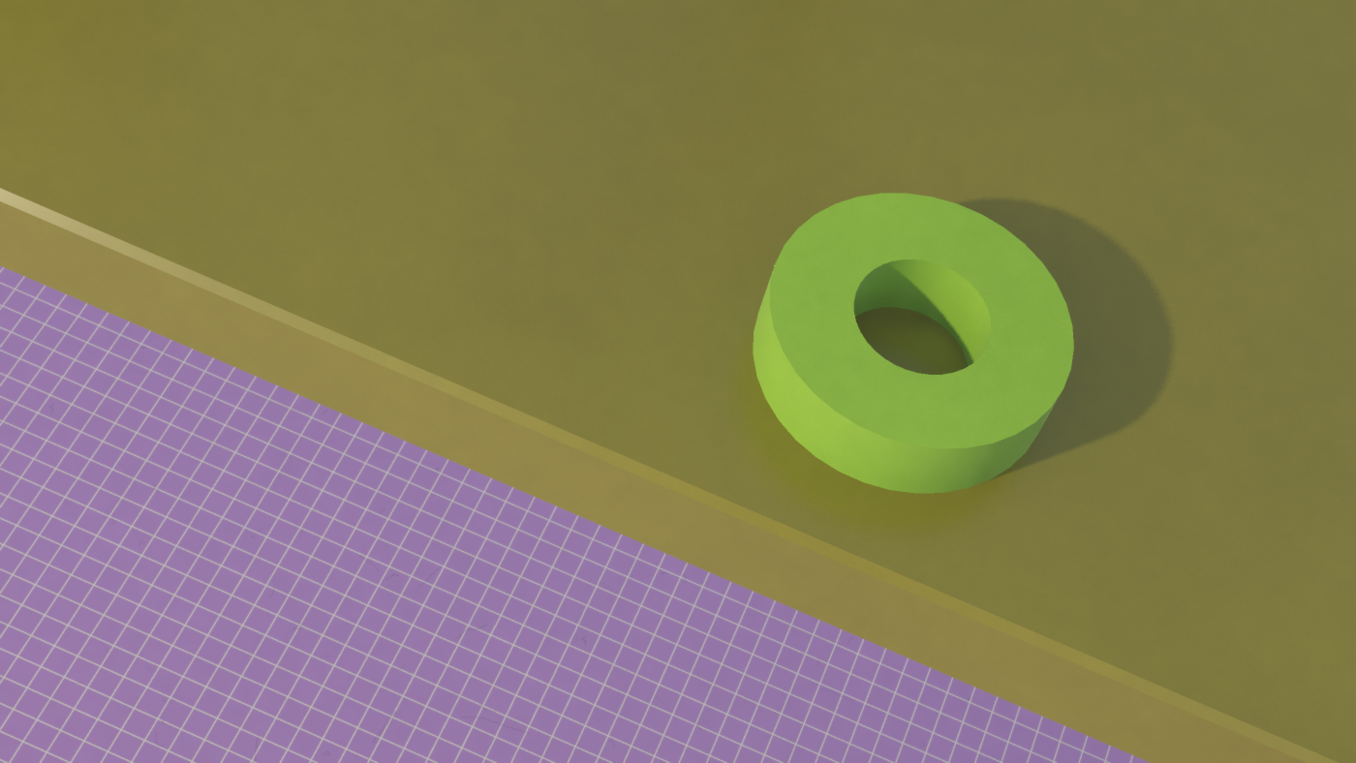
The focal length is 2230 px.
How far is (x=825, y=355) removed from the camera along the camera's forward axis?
0.494 metres

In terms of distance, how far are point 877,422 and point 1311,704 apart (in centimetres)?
11.3

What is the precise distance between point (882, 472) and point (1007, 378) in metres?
0.035

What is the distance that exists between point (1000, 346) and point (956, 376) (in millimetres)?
14

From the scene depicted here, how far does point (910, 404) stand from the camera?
491mm

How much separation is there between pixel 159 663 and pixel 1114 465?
98.1 centimetres

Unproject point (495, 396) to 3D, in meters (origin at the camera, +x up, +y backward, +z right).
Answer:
(-0.003, -0.496, -0.041)

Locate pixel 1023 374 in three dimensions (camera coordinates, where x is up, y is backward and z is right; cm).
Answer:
(0.2, -50.1, 7.7)

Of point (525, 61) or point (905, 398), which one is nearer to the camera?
point (905, 398)

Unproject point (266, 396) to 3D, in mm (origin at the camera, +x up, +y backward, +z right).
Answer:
(-10, -1507, -277)

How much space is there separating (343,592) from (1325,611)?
1004mm

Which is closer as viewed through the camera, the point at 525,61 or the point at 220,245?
the point at 220,245

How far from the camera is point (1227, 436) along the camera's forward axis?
1.722 ft

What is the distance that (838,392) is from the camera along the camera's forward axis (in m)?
0.489

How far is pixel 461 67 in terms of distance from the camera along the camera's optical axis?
0.548m

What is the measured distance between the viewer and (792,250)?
0.509 m

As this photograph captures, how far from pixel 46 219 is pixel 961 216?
21.0 centimetres

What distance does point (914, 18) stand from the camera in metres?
0.584

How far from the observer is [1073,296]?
54.0 centimetres

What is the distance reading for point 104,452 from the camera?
146.2 centimetres
